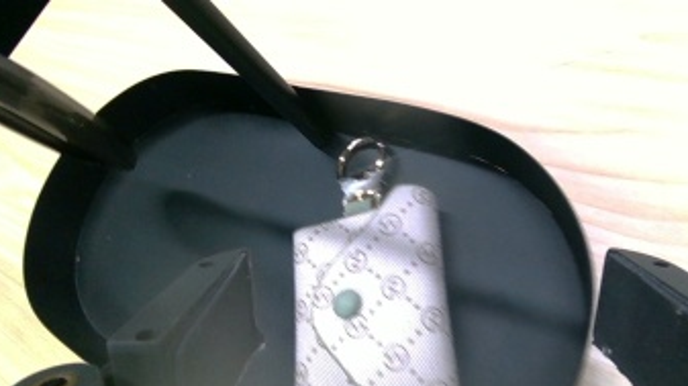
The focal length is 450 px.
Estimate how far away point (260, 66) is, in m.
0.182
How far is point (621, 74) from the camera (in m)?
0.185
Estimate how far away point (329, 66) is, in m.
0.249
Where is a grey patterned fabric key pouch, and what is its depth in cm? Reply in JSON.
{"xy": [382, 338], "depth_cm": 15.1}
